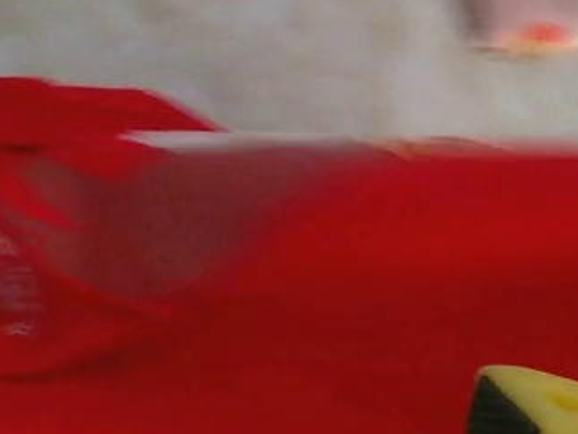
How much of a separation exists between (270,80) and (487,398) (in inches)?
14.09

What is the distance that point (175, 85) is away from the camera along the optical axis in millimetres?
391

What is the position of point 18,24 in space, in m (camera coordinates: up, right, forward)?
(0.097, -0.137, 0.341)

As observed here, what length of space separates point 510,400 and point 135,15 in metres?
0.34

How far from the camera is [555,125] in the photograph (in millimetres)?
612

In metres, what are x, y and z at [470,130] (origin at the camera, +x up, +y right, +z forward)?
(0.065, 0.135, 0.542)

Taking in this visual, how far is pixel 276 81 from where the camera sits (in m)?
0.44

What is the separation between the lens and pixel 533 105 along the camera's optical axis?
60.1 cm

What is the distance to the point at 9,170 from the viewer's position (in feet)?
0.99

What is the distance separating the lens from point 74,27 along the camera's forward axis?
0.36 metres

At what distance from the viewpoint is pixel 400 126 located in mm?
495

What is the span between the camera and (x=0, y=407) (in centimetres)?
27.2

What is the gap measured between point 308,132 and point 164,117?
11.2 centimetres

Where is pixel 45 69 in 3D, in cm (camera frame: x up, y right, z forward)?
(7.5, -12.3, 34.5)

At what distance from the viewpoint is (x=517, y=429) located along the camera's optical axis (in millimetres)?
87
